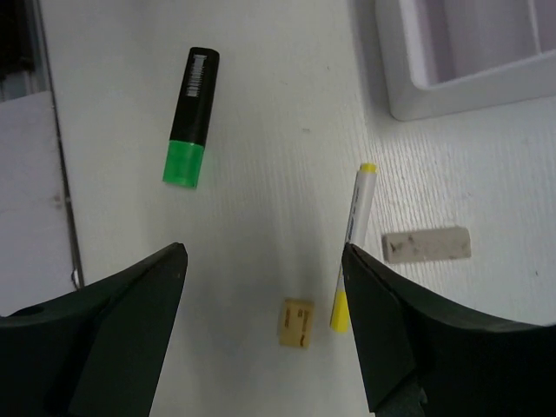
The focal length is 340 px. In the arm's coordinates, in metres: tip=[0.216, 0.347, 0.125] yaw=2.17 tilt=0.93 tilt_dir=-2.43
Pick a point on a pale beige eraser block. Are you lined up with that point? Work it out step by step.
Pale beige eraser block: pixel (435, 243)
Where the gripper would land, going straight down: (290, 240)
Error right in the image ≈ 0.101 m
Error up in the image ≈ 0.000 m
Image right, in the arm's axes = (cos(yaw), sin(yaw)) = (cos(2.17), sin(2.17)) = (-0.564, 0.826)
Image up, in the arm's axes = (-sin(yaw), cos(yaw)) = (-0.826, -0.564)
Move = error right · image right + error up · image up = 0.101 · (-0.564, 0.826) + 0.000 · (-0.826, -0.564) = (-0.057, 0.083) m
Goal = tip + move = (0.216, 0.347) + (-0.057, 0.083) = (0.159, 0.430) m
Length of the move = √((-0.057)² + 0.083²) = 0.101 m
Lined up (within 0.02 m)? 0.101 ≥ 0.02, so no
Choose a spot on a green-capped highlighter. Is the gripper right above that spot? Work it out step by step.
Green-capped highlighter: pixel (192, 117)
Where the gripper would land, going straight down: (290, 240)
Error right in the image ≈ -0.072 m
Error up in the image ≈ 0.092 m
Image right, in the arm's axes = (cos(yaw), sin(yaw)) = (cos(2.17), sin(2.17)) = (-0.564, 0.826)
Image up, in the arm's axes = (-sin(yaw), cos(yaw)) = (-0.826, -0.564)
Move = error right · image right + error up · image up = -0.072 · (-0.564, 0.826) + 0.092 · (-0.826, -0.564) = (-0.035, -0.111) m
Goal = tip + move = (0.216, 0.347) + (-0.035, -0.111) = (0.181, 0.236) m
Length of the move = √((-0.035)² + (-0.111)²) = 0.116 m
Lined up (within 0.02 m)? 0.116 ≥ 0.02, so no
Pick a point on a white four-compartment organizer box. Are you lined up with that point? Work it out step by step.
White four-compartment organizer box: pixel (458, 56)
Where the gripper would land, going straight down: (290, 240)
Error right in the image ≈ 0.114 m
Error up in the image ≈ 0.126 m
Image right, in the arm's axes = (cos(yaw), sin(yaw)) = (cos(2.17), sin(2.17)) = (-0.564, 0.826)
Image up, in the arm's axes = (-sin(yaw), cos(yaw)) = (-0.826, -0.564)
Move = error right · image right + error up · image up = 0.114 · (-0.564, 0.826) + 0.126 · (-0.826, -0.564) = (-0.168, 0.023) m
Goal = tip + move = (0.216, 0.347) + (-0.168, 0.023) = (0.048, 0.370) m
Length of the move = √((-0.168)² + 0.023²) = 0.170 m
Lined up (within 0.02 m)? 0.170 ≥ 0.02, so no
